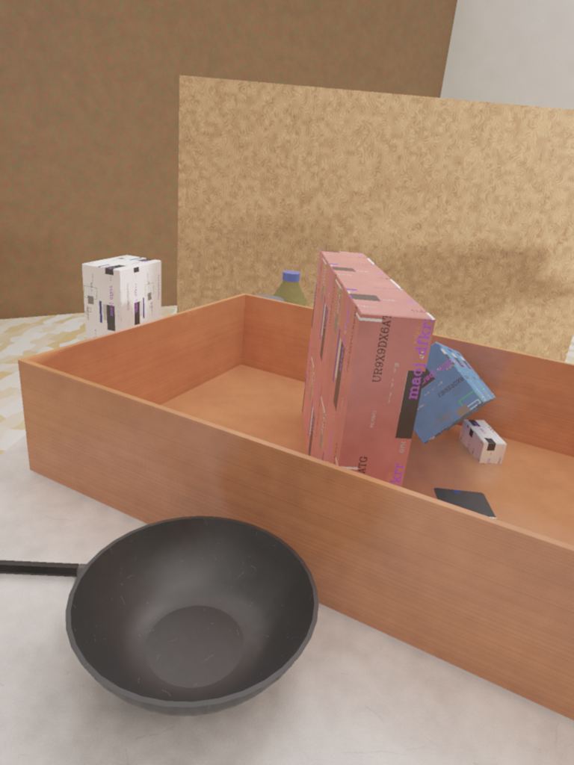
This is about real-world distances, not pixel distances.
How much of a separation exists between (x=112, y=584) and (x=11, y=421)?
1.73 metres

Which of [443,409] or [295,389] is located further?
[295,389]

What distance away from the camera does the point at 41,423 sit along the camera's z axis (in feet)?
1.66

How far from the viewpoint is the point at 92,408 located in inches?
18.29

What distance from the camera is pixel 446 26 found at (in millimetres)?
4033

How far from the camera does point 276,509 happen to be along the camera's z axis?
40.0 centimetres

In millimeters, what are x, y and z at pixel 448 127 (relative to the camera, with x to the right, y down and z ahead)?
(304, -482, 996)

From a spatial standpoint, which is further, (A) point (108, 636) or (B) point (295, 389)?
(B) point (295, 389)

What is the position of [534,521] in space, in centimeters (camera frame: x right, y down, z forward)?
(24.9, 13.9, 53.0)

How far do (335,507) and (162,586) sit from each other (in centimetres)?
14.5

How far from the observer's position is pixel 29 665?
0.34m

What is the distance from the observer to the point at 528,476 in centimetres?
61.2

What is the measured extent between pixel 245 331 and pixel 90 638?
0.57m

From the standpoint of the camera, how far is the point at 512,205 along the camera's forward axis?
103.4 cm

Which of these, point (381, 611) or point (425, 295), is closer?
point (381, 611)

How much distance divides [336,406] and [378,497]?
101mm

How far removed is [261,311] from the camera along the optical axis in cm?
81.6
